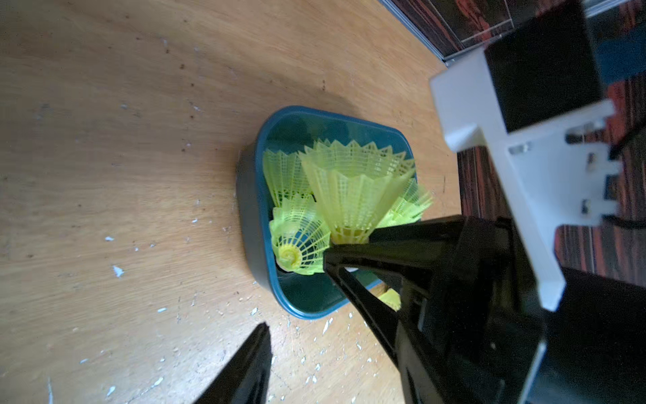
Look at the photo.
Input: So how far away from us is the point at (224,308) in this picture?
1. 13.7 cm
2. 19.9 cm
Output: 2.
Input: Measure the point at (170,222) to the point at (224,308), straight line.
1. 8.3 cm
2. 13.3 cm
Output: 1.
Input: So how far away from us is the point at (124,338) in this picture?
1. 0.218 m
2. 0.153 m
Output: 2.
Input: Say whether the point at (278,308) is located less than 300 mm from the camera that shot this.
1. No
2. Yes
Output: 2.
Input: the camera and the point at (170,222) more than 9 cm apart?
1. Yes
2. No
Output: 1.
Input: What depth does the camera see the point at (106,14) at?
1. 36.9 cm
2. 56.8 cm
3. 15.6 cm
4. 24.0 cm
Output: 3.
